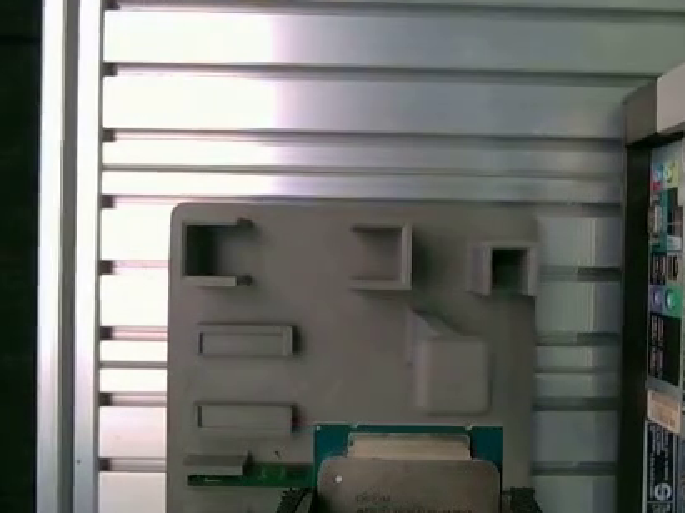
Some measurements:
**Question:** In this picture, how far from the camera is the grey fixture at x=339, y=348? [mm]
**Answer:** 390

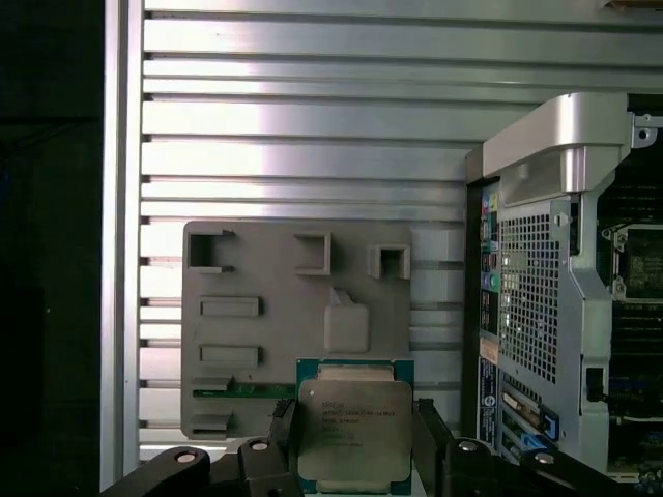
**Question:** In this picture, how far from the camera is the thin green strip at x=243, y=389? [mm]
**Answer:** 376

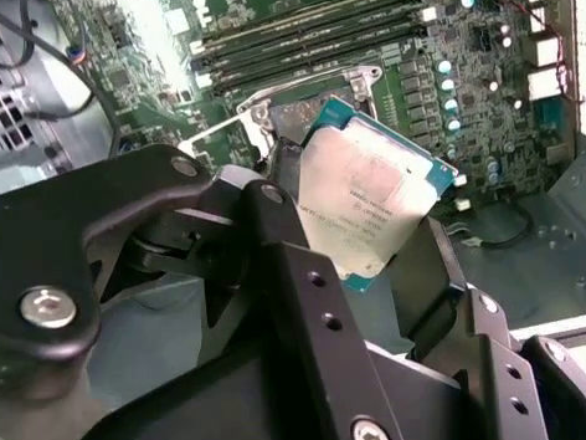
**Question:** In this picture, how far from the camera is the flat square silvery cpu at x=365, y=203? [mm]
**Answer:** 143

